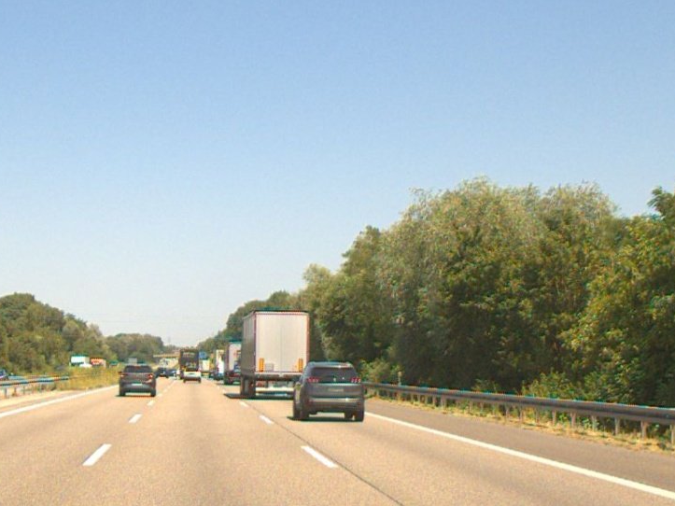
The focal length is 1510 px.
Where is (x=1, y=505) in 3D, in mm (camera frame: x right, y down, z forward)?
(-3594, 2569, 15821)

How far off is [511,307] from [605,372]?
16.6 m

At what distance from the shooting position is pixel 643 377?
4381cm

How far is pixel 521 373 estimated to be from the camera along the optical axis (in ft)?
200

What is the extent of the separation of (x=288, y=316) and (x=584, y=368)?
1886cm

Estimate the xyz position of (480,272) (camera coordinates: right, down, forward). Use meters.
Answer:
(6.07, 0.81, 65.03)

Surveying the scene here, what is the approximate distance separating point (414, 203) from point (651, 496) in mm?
56191

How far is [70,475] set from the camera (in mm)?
19892

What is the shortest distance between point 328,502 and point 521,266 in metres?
44.7

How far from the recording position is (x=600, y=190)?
72.8 m

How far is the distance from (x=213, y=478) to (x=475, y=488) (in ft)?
11.5

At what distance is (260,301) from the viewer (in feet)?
227

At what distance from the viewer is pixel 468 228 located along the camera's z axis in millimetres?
72493

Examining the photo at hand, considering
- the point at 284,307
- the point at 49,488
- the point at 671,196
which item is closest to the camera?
the point at 49,488

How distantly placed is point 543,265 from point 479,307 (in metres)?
9.78

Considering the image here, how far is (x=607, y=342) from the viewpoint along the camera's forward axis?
47.8m

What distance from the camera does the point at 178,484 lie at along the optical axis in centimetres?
1919

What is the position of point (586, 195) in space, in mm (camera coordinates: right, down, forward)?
(11595, -2498, 71930)

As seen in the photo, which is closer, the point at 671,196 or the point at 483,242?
the point at 671,196

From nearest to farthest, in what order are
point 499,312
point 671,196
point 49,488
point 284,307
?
1. point 49,488
2. point 671,196
3. point 499,312
4. point 284,307

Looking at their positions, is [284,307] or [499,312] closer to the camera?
[499,312]

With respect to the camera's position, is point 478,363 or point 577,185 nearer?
point 478,363

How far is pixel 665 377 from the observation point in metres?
43.6
